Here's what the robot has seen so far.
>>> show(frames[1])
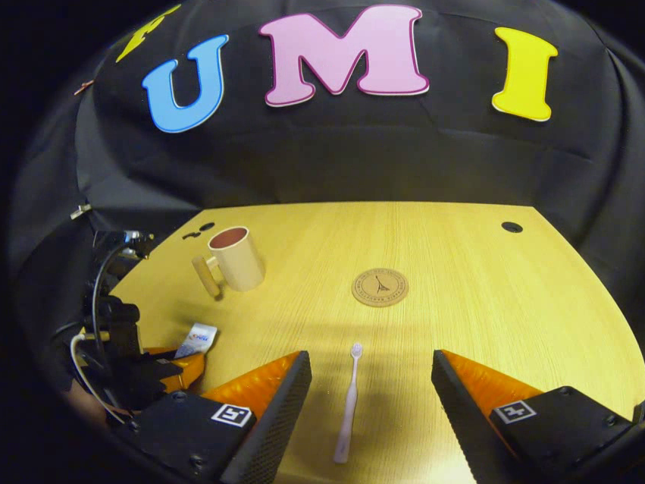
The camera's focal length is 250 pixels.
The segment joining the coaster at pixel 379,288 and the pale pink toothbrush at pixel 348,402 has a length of 20.7 centimetres.
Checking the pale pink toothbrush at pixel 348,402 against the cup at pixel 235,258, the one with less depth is the pale pink toothbrush.
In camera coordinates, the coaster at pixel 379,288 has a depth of 36.8 centimetres.
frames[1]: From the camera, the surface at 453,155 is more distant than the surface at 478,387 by 39.9 centimetres.
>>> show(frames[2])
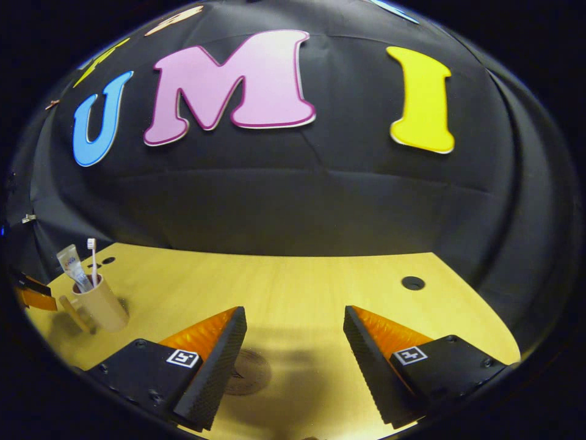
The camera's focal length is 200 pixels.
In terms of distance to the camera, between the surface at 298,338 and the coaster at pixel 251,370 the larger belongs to the surface at 298,338.
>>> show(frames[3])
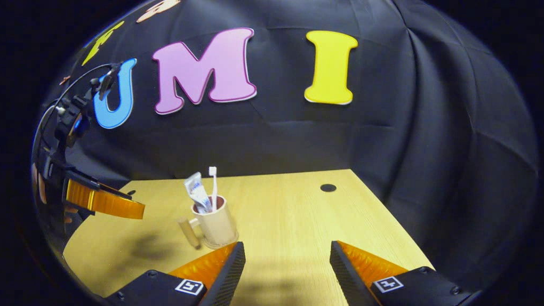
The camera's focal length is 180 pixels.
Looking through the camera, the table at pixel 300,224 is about 37.0 centimetres away.
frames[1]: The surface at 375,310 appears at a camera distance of 32.9 centimetres.
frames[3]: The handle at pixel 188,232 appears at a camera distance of 28.2 centimetres.
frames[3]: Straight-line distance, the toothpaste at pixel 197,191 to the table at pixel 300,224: 25.0 centimetres.
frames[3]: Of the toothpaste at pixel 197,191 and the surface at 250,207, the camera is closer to the toothpaste at pixel 197,191.
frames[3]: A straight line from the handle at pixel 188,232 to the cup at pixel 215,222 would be 6.7 centimetres long.
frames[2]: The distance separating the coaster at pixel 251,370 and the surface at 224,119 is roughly 45.6 centimetres.
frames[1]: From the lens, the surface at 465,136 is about 43.5 centimetres away.
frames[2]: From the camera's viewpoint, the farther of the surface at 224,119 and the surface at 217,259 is the surface at 217,259.
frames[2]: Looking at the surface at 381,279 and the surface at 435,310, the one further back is the surface at 381,279.
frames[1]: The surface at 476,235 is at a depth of 44.4 centimetres.
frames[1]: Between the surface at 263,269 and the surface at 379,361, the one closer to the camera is the surface at 379,361.
